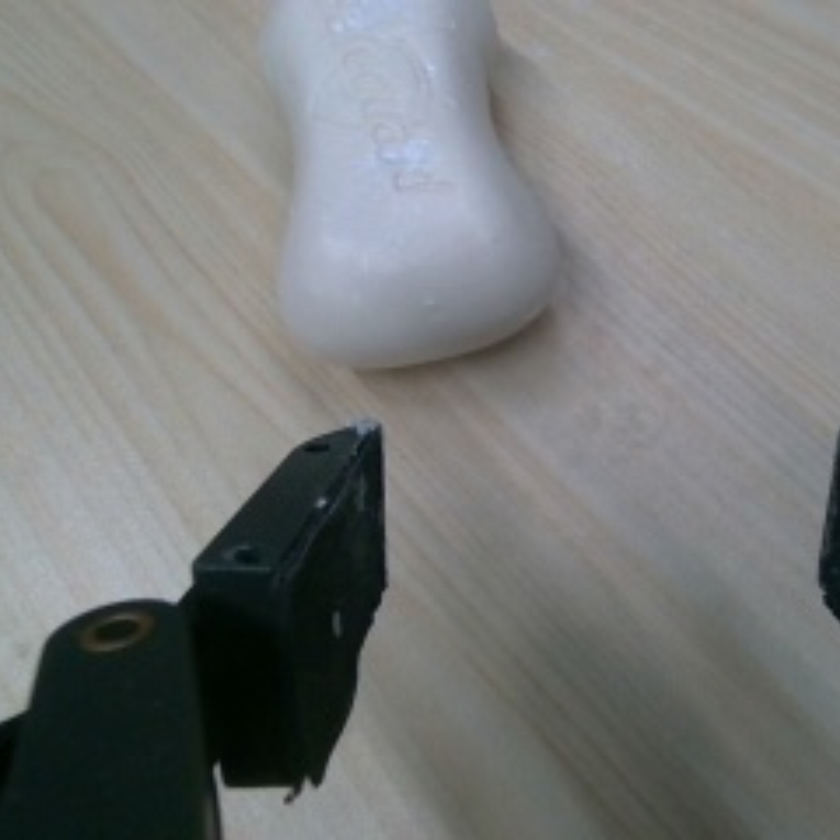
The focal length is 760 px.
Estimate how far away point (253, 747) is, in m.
0.068
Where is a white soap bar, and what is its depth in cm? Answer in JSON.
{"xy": [421, 260], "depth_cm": 12.8}
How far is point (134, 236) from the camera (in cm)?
17.0
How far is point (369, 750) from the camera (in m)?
0.126
